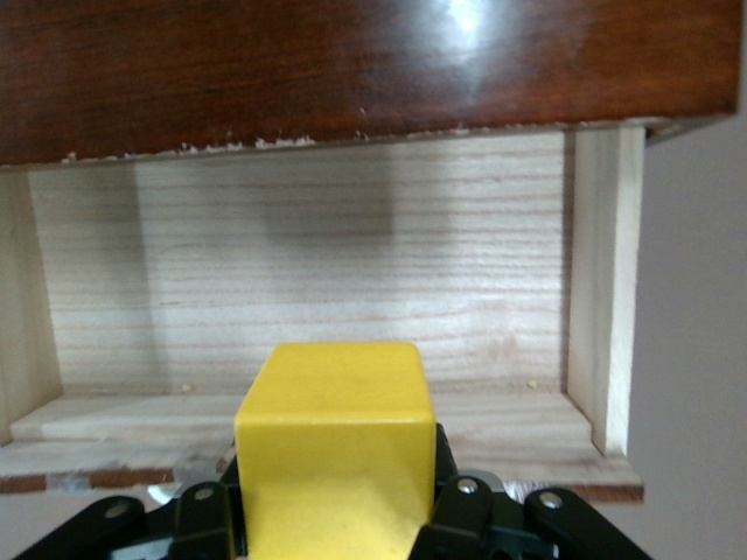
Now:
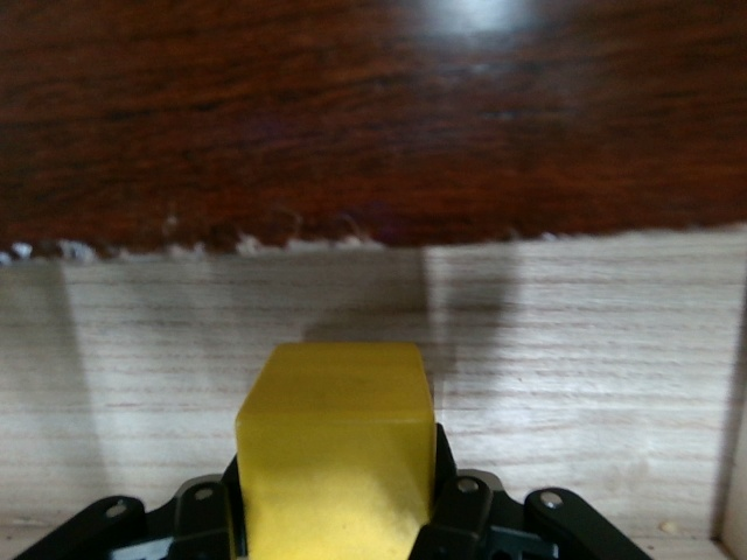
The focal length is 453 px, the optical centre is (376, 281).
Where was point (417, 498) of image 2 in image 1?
moved
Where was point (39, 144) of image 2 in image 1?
[175, 102]
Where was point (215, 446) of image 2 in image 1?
[231, 330]
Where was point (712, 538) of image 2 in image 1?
[561, 391]
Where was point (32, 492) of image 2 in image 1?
[105, 369]
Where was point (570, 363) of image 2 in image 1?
[459, 268]
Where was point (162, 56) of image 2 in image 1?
[227, 67]
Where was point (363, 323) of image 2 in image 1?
[328, 243]
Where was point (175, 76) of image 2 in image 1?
[232, 74]
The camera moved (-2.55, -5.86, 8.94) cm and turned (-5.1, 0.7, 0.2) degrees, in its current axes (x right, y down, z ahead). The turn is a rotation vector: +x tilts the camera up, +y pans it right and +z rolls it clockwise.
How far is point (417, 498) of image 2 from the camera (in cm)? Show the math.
In image 1: it moved, so can't triangulate
Depth by eye ≈ 11.5 cm
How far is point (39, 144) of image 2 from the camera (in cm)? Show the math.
In image 1: (175, 102)
Lens distortion: small
Without the rotation = (175, 102) rotated by (5.1, -0.7, -0.2) degrees = (159, 53)
Parallax in x = 159 − 39 = 120 px
Pixels from centre = 159 − 376 = -217 px
Depth = (focal length × move right − pixels from centre × move ahead) / parallax = (453 × (-2.55) − (-217) × 8.94) / 120 = (-1155.15 − (-1939.98)) / 120 = 784.83 / 120 = 6.5 cm
